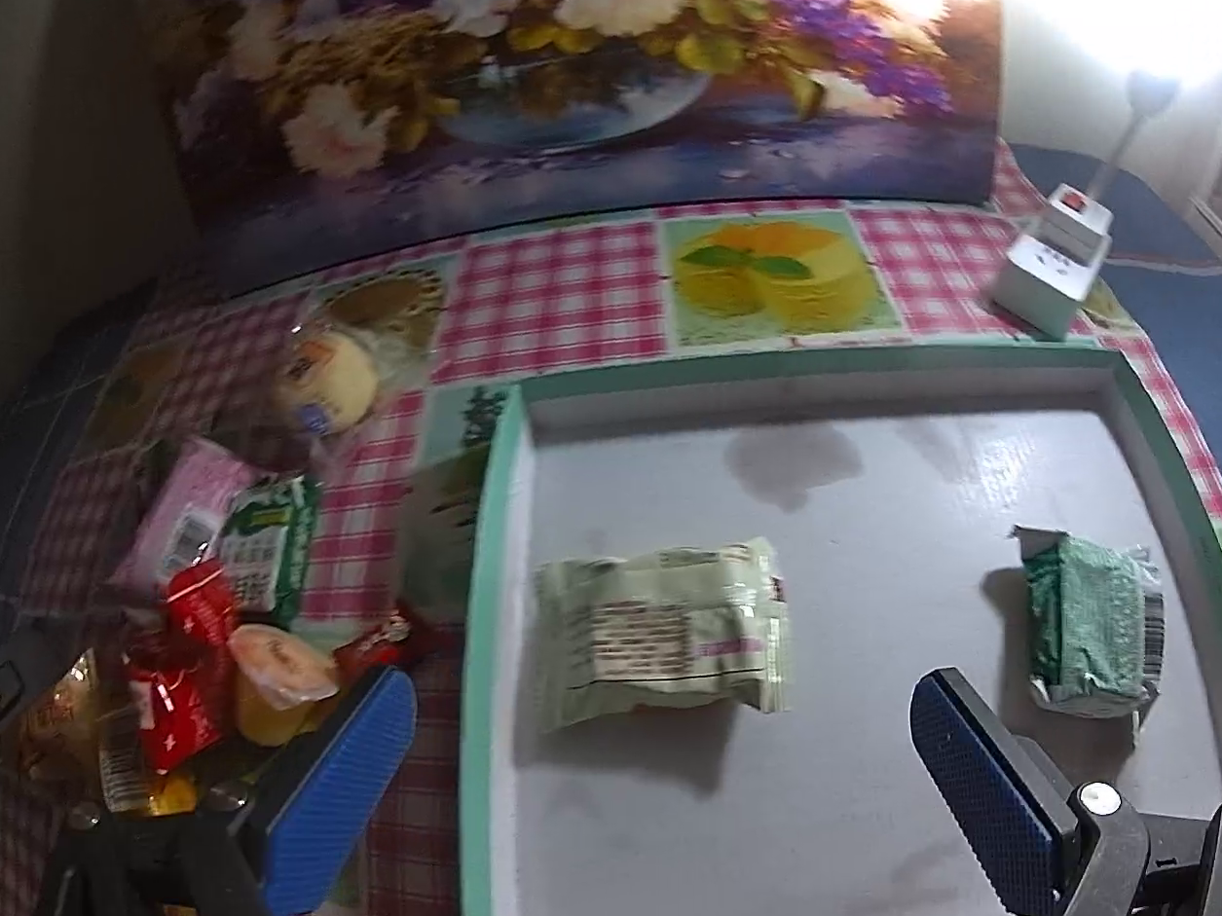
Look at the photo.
Input: Which of the pink packet seen at (188, 497) or the red wrapper leaves more empty space between itself and the bottom of the image?
Output: the pink packet
Input: Suppose this photo were printed on window glass so it reads correctly from indoors. Seen from indoors, is the flower painting to the left or right of the dark green packet seen at (1089, 627)?
Output: left
Input: With y pointing up, when moving the mouse from the flower painting to the red wrapper, is the vertical offset negative or positive?
Output: negative
Input: To slide the red wrapper until it touches the dark green packet seen at (1089, 627), which way, left or right, must the red wrapper be pushed as seen in the image?
Output: right
Input: Which side of the pale green packet seen at (667, 638) is the midpoint between the pale green packet seen at (667, 638) and the red wrapper, right or left?
Output: left
Input: If a tape measure were stretched from the pink packet seen at (188, 497) to the white power strip, which way would it unroll in the image, right or left?
Output: right
